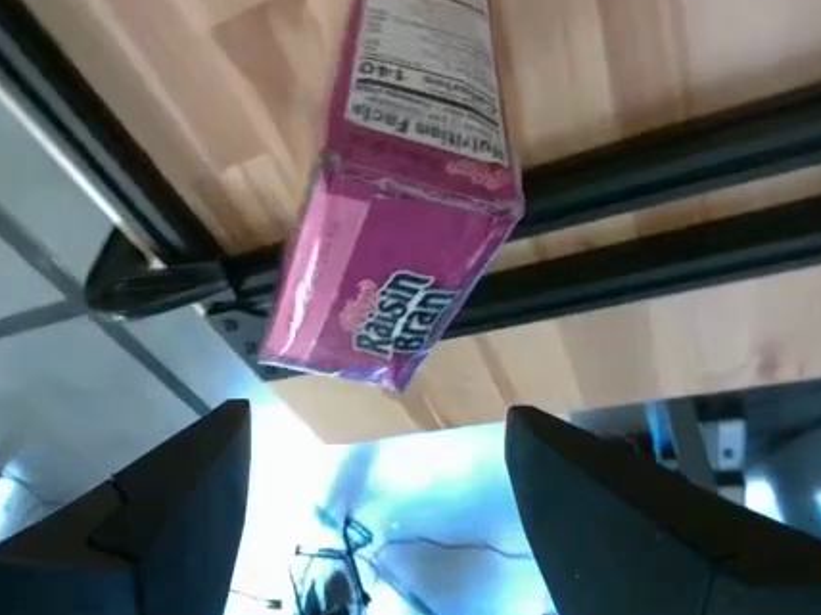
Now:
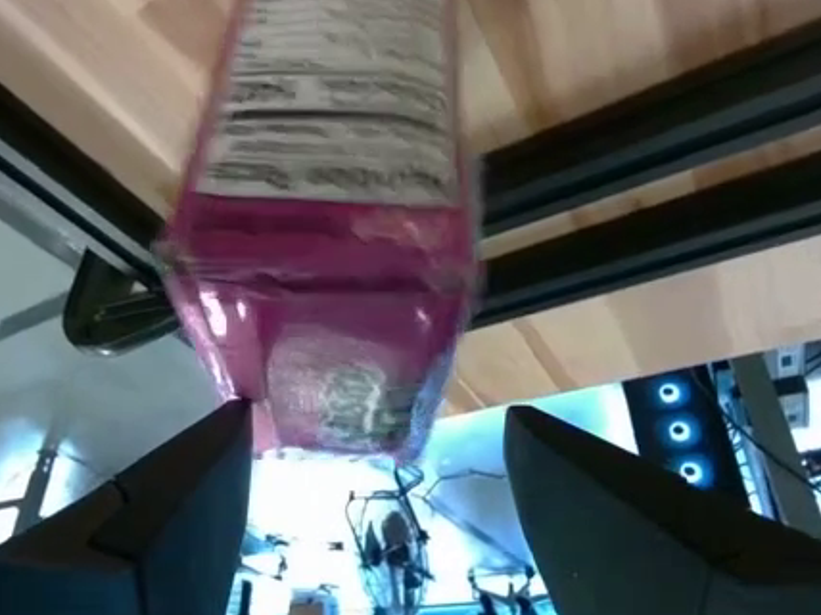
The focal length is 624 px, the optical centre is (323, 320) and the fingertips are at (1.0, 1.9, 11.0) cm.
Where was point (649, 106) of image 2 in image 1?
[603, 157]
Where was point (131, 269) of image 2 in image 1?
[156, 246]
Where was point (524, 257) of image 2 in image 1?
[493, 278]
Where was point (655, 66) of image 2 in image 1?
[605, 129]
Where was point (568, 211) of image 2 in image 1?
[532, 239]
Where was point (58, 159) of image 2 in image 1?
[116, 143]
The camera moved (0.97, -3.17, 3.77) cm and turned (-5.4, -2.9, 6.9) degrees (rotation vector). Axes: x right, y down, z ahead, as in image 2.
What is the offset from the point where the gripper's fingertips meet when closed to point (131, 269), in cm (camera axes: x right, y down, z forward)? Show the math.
In image 1: (156, 246)
Lens distortion: small
With the camera's turn undone = (156, 246) rotated by (5.4, 2.9, -6.9) degrees = (176, 206)
Disparity in y = 206 - 269 = -63 px
Pixels from centre = 206 - 320 = -114 px
Depth = (focal length * move down - pixels from centre * move ahead) / disparity = (624 * (-3.17) - (-114) * 3.77) / (-63) = (-1978.08 - (-429.78)) / (-63) = -1548.3 / (-63) = 24.6 cm
Right of the camera = (x - centre x) * depth / focal length = (131 - 323) * 24.6 / 624 = -7.6 cm
Down from the camera = (y - centre y) * depth / focal length = (269 - 320) * 24.6 / 624 = -2.0 cm
Offset = (right, down, depth) - fingertips = (-7.6, -2.0, 24.6) - (1.0, 1.9, 11.0) = (-8.6, -3.9, 13.6) cm
If I closed now, would that point be between the fingertips? no
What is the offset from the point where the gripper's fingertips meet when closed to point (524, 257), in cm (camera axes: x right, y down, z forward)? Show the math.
In image 1: (493, 278)
Lens distortion: small
With the camera's turn undone = (493, 278) rotated by (5.4, 2.9, -6.9) degrees = (520, 195)
Disparity in y = 195 - 257 = -62 px
Pixels from centre = 195 - 320 = -125 px
Depth = (focal length * move down - pixels from centre * move ahead) / disparity = (624 * (-3.17) - (-125) * 3.77) / (-62) = (-1978.08 - (-471.25)) / (-62) = -1506.83 / (-62) = 24.3 cm
Right of the camera = (x - centre x) * depth / focal length = (524 - 323) * 24.3 / 624 = 7.8 cm
Down from the camera = (y - centre y) * depth / focal length = (257 - 320) * 24.3 / 624 = -2.5 cm
Offset = (right, down, depth) - fingertips = (7.8, -2.5, 24.3) - (1.0, 1.9, 11.0) = (6.8, -4.4, 13.3) cm
If I closed now, would that point be between the fingertips? no
